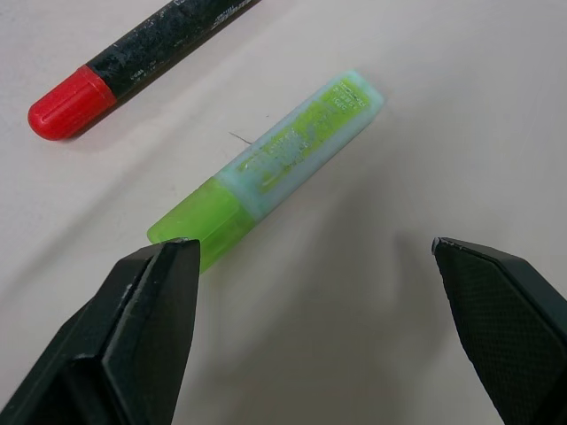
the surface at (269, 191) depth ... 121 millimetres.
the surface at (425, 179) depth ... 137 millimetres.
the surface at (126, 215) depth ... 123 millimetres.
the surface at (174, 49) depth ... 133 millimetres.
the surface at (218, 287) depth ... 118 millimetres.
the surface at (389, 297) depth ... 119 millimetres.
